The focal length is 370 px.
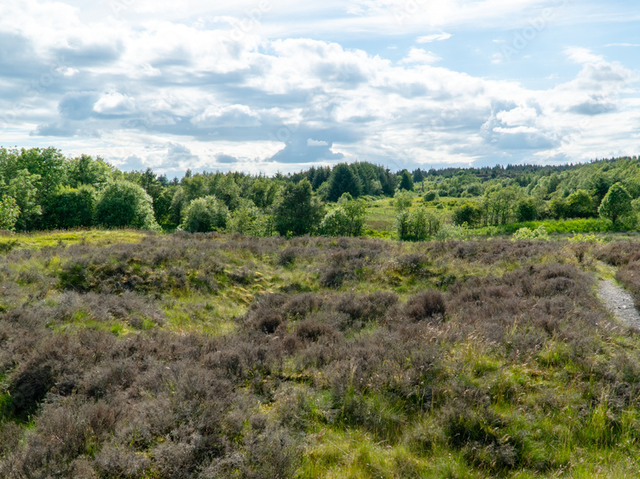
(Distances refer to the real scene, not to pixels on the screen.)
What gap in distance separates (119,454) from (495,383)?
5.73 meters

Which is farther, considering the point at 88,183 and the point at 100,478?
the point at 88,183

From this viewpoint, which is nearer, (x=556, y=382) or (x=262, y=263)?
(x=556, y=382)

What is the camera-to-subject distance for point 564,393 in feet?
20.5

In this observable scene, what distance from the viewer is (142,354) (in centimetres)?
840

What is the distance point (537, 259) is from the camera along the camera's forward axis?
1845 centimetres

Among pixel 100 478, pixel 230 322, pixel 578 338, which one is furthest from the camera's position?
pixel 230 322

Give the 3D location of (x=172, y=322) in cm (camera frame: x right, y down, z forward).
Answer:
(-491, 284, 1318)

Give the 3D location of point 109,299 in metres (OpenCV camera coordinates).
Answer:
(-7.05, 2.03, 13.41)

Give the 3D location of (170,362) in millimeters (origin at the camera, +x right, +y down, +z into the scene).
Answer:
(-2983, 2484, 7867)

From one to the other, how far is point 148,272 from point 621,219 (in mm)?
75308

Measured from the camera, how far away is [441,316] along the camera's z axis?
10.0 meters

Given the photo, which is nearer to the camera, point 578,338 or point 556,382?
point 556,382

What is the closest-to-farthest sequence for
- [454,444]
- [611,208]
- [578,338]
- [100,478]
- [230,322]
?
[100,478] → [454,444] → [578,338] → [230,322] → [611,208]

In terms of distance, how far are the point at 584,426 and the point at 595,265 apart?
14.7 metres

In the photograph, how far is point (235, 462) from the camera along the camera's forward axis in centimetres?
477

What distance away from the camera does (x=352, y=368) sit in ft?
22.7

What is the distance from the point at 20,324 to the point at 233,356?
6353 millimetres

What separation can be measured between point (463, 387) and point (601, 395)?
2518 mm

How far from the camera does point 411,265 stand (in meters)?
18.9

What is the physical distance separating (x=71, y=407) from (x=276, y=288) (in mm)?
12298

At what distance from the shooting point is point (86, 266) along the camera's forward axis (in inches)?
642

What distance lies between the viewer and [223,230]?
5913cm
